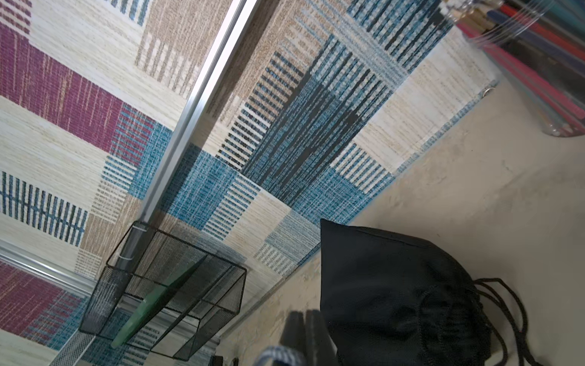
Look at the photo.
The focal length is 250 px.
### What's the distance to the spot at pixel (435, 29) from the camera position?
That's 15.4 inches.

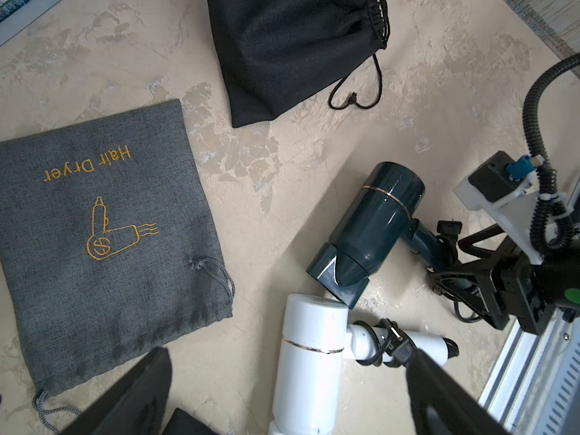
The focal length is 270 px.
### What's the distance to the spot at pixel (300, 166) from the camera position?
That's 13.7 inches.

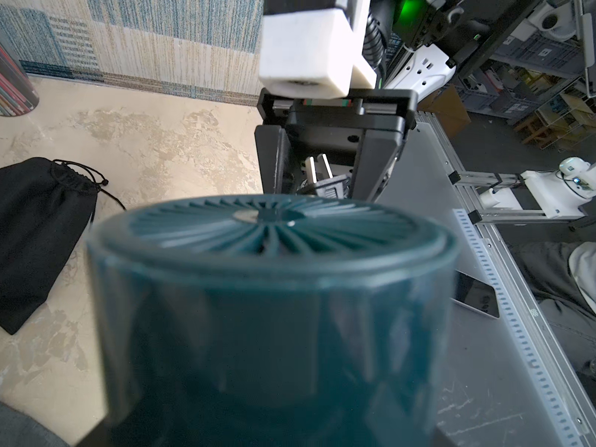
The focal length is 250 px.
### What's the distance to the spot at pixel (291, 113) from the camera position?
That's 6.6 inches.

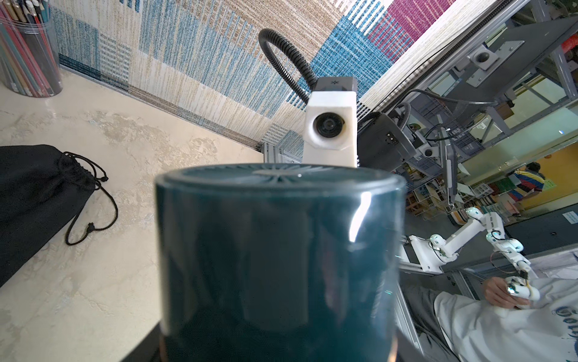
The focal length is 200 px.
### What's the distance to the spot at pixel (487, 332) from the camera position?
That's 27.8 inches.

